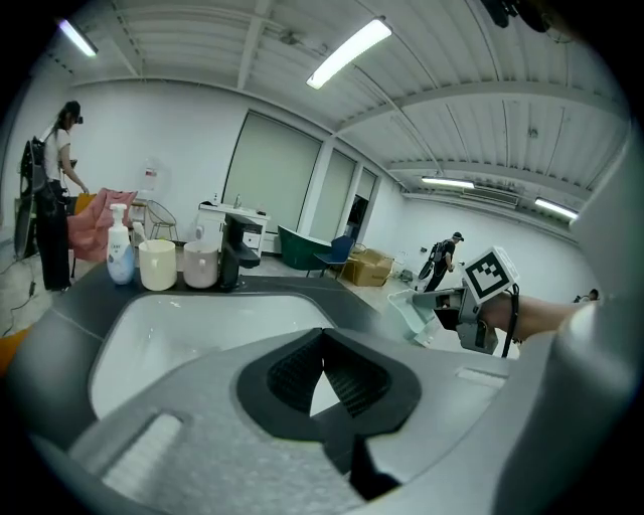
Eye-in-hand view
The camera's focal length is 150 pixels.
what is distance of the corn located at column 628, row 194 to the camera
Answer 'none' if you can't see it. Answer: none
Does the container located at column 411, row 308 appear deeper in the image than pixel column 223, row 192? Write 1 for yes and 0 for no. Answer 'none' if you can't see it. Answer: 0
What distance separates pixel column 276, row 136 from the camera? Answer: 230 centimetres
